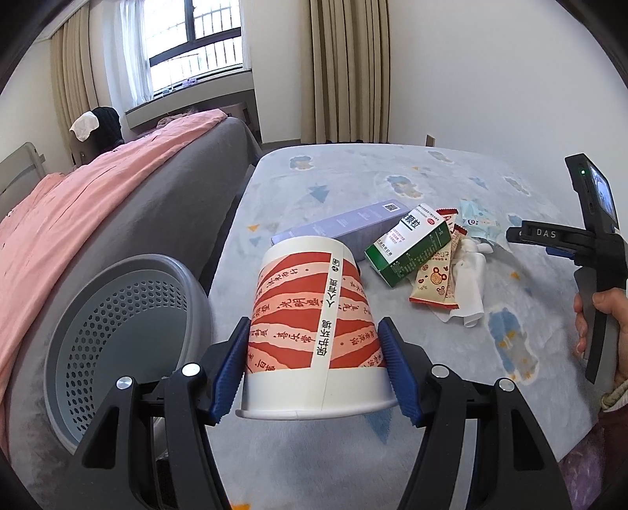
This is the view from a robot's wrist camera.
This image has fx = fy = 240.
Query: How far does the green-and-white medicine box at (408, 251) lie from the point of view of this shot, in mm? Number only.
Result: 201
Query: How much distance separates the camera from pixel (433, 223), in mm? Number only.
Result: 195
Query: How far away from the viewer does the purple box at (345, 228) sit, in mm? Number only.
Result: 225
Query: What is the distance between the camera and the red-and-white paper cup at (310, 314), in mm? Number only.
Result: 90
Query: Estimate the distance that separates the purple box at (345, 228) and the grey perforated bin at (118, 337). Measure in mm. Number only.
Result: 378
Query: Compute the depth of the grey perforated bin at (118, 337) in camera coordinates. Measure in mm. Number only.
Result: 277
